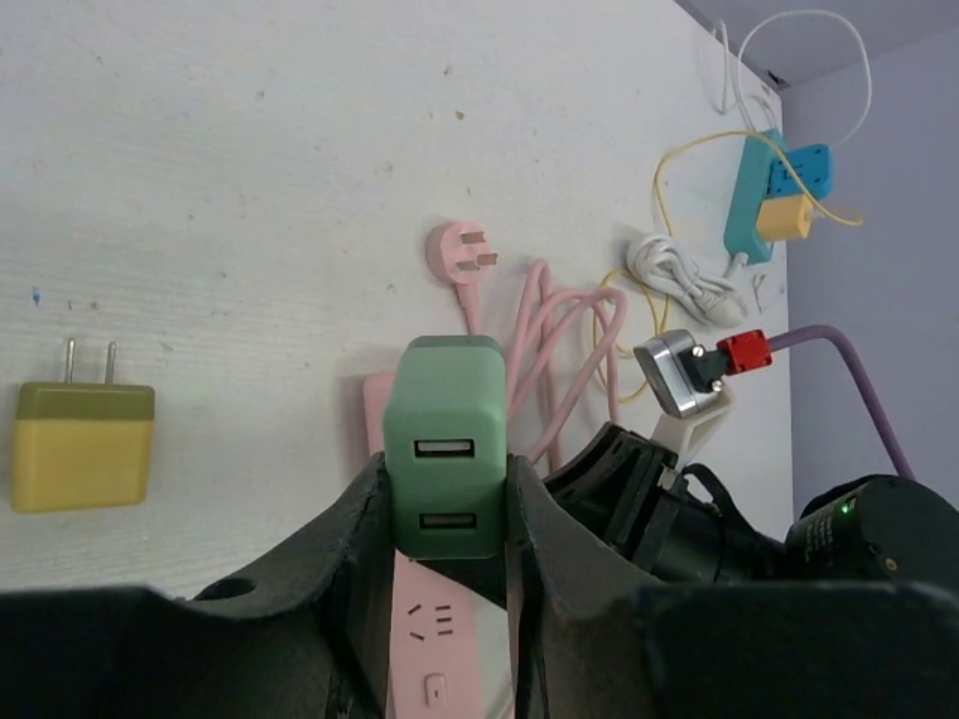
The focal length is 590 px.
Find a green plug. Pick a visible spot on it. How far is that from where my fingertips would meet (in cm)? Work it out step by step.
Where the fingertips would meet: pixel (456, 461), depth ~ 14.8 cm
Green plug: pixel (444, 420), depth ~ 11.9 cm
Forward = object depth - fingertip depth = 11.9 - 14.8 = -2.9 cm
Right of the fingertips ~ -0.1 cm
Down from the fingertips ~ -1.3 cm
Straight-line distance = sqrt(forward**2 + right**2 + down**2) = sqrt((-2.9)**2 + (-0.1)**2 + (-1.3)**2) = 3.2 cm
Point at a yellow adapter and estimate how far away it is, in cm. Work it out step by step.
Position in the image: (784, 216)
Opposite edges: (783, 196), (787, 241)
Size in the image = sqrt((787 - 783)**2 + (241 - 196)**2) = 45 px
Physical size ~ 4.5 cm
Depth = focal length * physical size / size in the image = 590 * 4.5 / 45 = 59.0 cm
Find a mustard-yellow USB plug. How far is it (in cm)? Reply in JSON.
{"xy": [84, 435], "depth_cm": 20.2}
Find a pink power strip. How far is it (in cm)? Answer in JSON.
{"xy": [435, 655], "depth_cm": 30.2}
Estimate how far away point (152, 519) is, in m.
0.238
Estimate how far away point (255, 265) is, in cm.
27.2
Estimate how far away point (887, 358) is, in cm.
68.7
